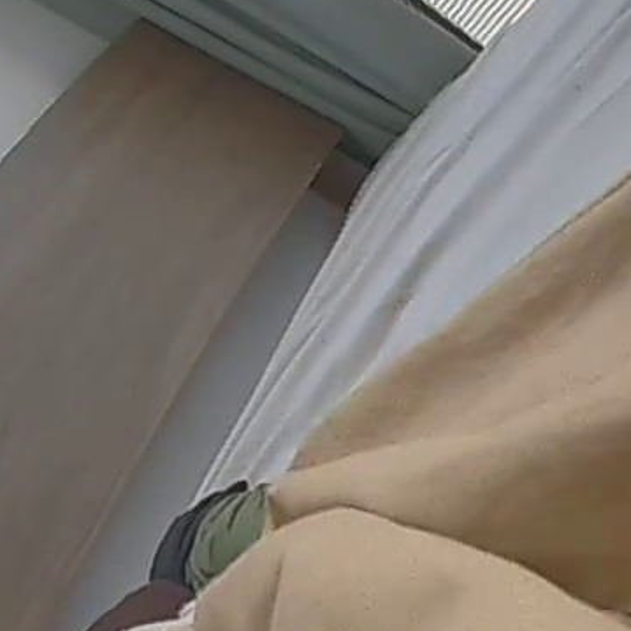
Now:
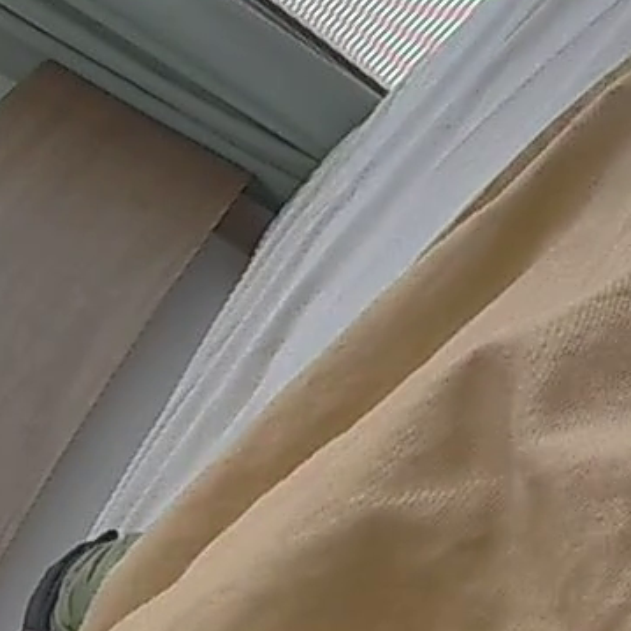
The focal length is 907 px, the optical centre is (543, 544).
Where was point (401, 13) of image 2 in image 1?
out of view
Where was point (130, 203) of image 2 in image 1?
[227, 157]
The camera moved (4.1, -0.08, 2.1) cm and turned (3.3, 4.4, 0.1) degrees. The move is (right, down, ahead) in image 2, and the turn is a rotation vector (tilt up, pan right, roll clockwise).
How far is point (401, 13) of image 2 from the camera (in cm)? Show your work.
In image 1: out of view, so can't triangulate
Depth ≈ 122.5 cm
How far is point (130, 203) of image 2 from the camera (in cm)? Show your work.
In image 1: (227, 157)
Lens distortion: too large to triangulate
Depth ≈ 124.2 cm
